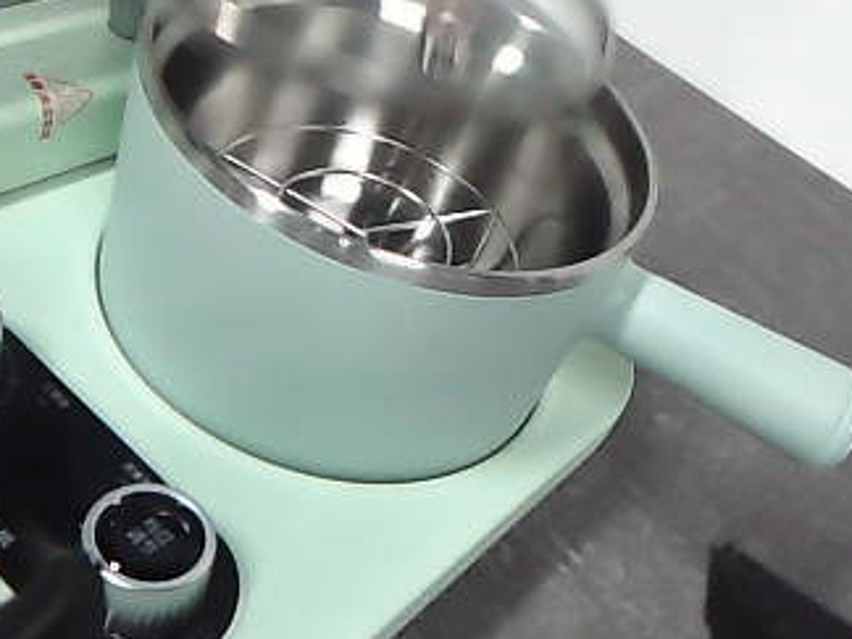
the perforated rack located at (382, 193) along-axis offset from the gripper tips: 0.283 m.
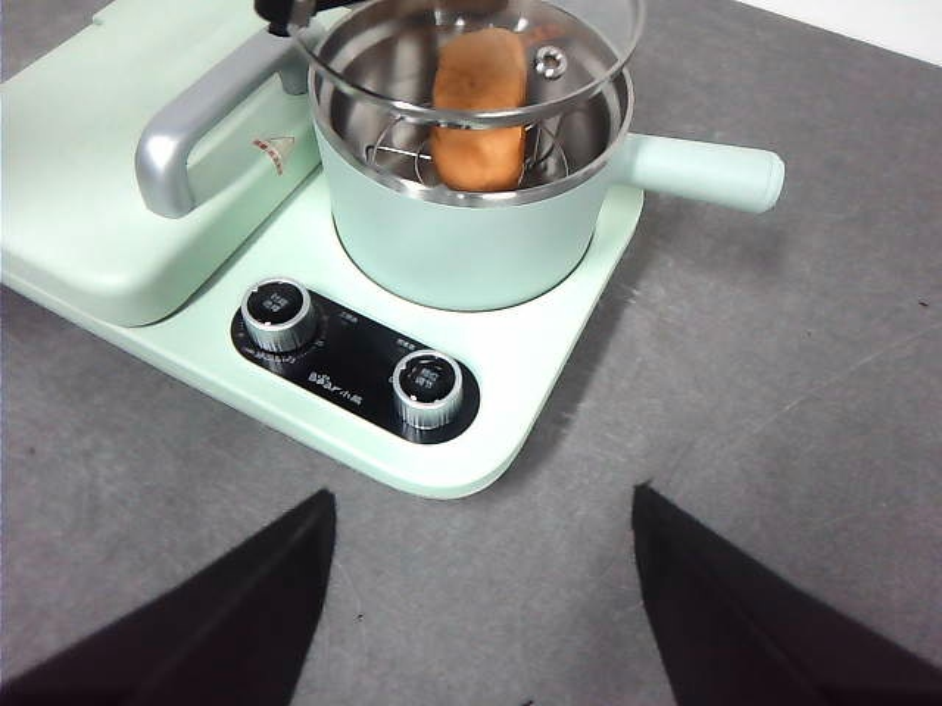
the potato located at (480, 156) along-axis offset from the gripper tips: 0.235 m.
